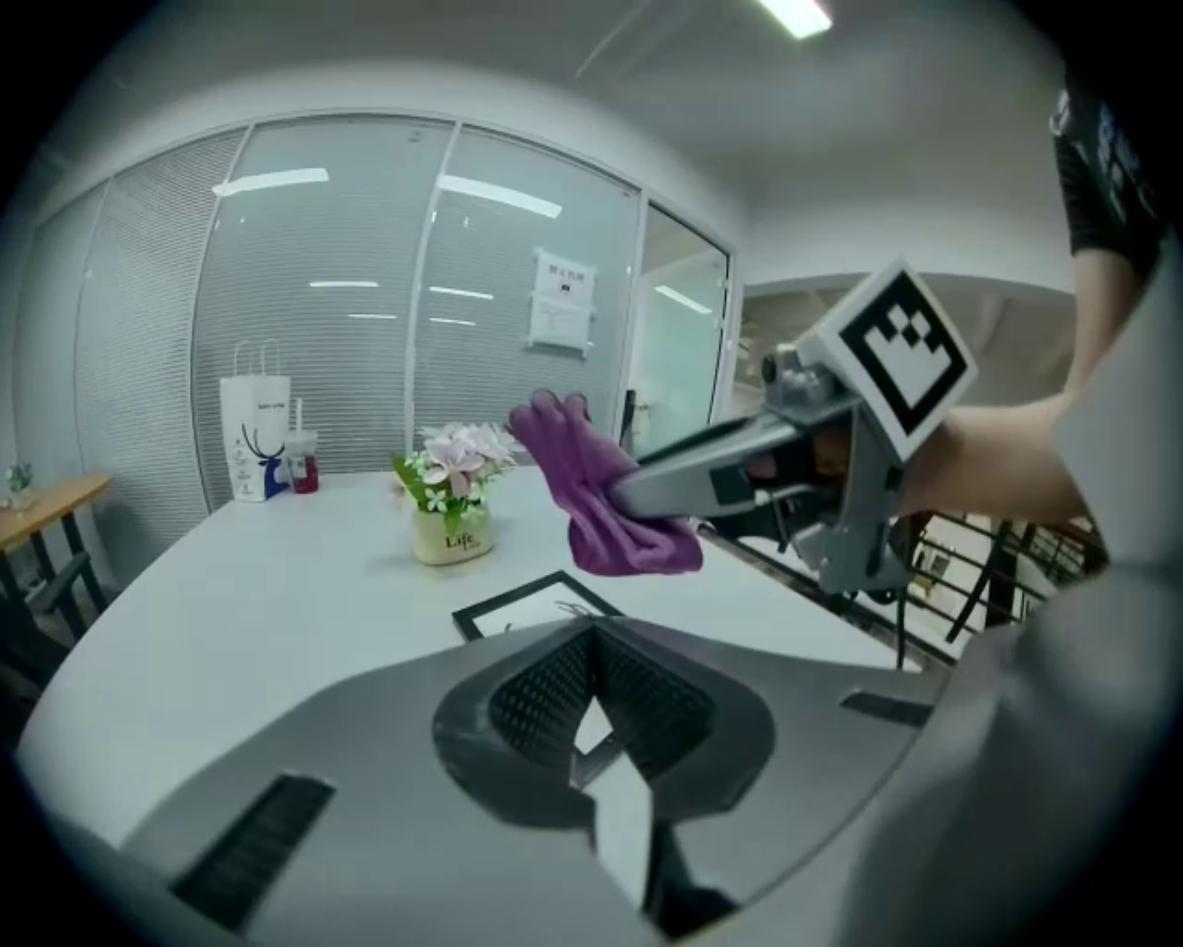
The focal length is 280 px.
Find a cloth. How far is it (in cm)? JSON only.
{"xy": [603, 496], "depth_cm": 15.9}
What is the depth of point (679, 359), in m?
2.11
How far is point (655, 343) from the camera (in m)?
2.13
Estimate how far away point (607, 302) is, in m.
1.38
